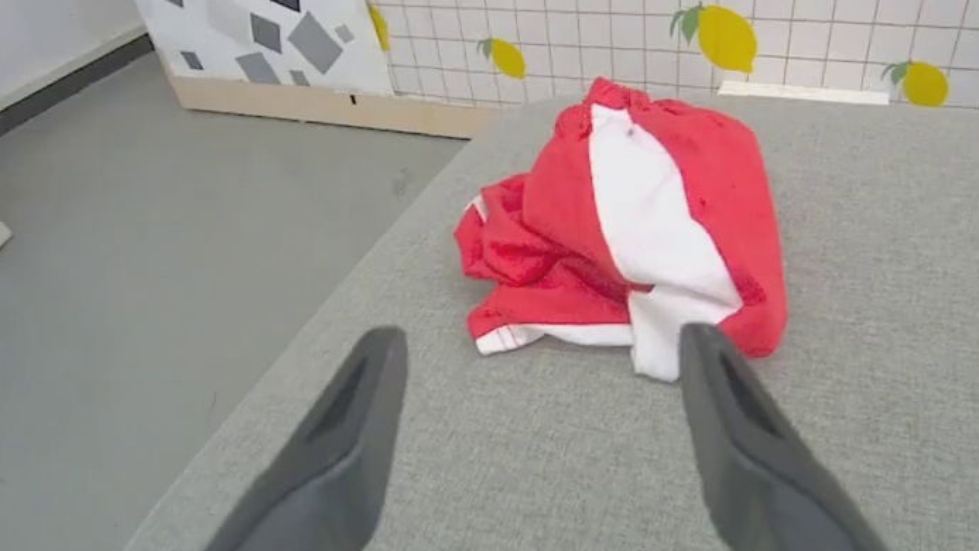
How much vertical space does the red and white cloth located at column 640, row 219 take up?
0.060 m
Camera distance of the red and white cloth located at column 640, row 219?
0.290 m
